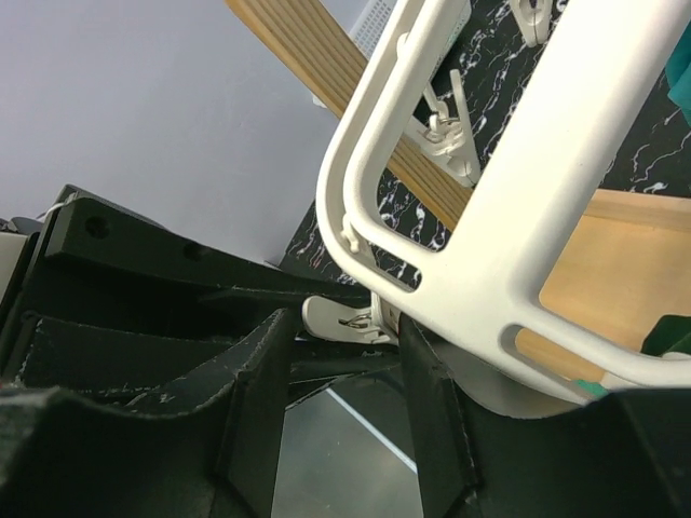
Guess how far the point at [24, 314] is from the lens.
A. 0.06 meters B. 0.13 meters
B.
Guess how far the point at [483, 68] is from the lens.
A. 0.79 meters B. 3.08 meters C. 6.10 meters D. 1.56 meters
A.
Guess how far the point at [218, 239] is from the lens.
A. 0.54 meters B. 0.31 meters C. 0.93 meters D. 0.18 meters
C.
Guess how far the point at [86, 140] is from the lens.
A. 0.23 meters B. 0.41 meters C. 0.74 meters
C.
